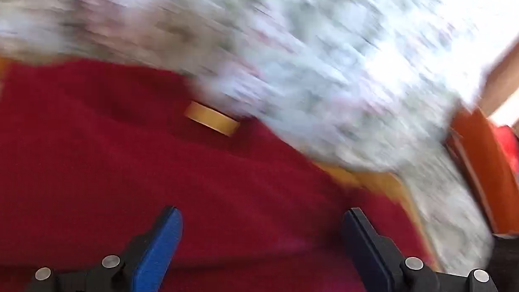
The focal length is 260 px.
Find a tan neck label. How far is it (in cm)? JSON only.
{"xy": [212, 118], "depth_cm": 27.0}
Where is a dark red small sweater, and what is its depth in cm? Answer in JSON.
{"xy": [140, 184], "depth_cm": 17.5}
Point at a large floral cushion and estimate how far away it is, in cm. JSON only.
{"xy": [265, 0], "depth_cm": 24.0}
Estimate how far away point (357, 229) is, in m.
0.095
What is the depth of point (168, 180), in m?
0.197
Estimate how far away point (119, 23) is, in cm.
18.9
